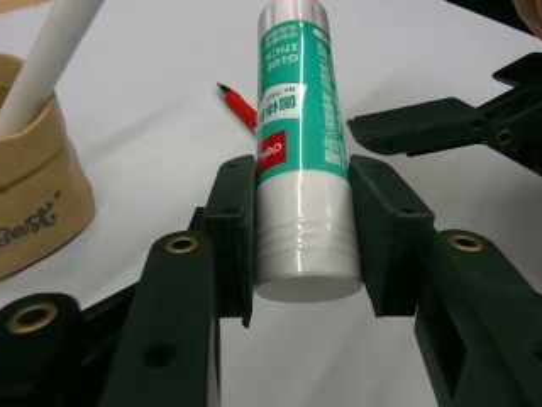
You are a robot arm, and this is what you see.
| depth of pixel (249, 272) | 7.0 cm |
| depth reading for the barrel at pixel (297, 128) | 8.7 cm |
| dist pixel (44, 319) to the barrel at pixel (297, 128) | 6.2 cm |
| pixel (480, 260) observed depth | 5.8 cm |
